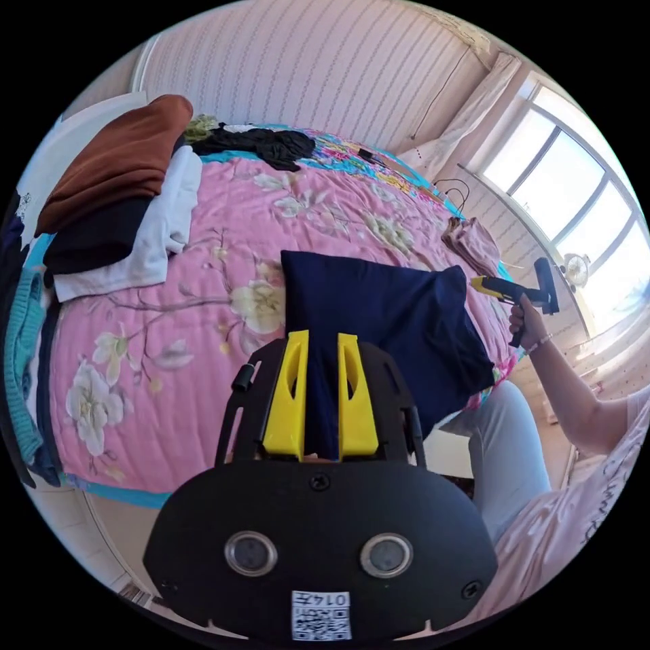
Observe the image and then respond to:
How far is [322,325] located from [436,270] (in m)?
0.42

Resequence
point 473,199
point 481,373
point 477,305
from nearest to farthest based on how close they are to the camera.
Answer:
point 481,373, point 477,305, point 473,199

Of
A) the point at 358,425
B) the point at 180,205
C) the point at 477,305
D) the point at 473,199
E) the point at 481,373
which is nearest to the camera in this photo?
the point at 358,425

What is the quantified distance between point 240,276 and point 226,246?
82 millimetres

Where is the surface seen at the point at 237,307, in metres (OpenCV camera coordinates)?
(-0.129, -0.027, 0.266)

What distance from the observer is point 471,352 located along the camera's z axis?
349 millimetres

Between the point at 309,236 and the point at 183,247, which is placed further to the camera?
the point at 309,236

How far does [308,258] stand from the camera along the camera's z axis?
32.8 centimetres

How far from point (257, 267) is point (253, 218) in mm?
161

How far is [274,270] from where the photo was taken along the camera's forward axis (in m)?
0.31

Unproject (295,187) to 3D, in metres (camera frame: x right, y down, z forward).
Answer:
(-0.091, -0.419, 0.494)

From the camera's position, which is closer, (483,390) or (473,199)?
(483,390)

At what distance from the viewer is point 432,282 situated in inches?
16.01

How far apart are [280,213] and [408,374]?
0.45 meters

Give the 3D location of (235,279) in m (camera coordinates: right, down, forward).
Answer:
(-0.142, -0.073, 0.281)

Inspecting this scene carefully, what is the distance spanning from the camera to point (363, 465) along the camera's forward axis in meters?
0.05

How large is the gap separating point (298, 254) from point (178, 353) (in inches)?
9.79

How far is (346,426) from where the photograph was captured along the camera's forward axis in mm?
66

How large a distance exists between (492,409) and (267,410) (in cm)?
62.7

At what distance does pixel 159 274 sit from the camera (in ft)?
0.76

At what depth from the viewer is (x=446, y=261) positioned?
22.21 inches

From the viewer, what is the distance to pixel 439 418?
0.29 m

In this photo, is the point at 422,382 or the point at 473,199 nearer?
the point at 422,382
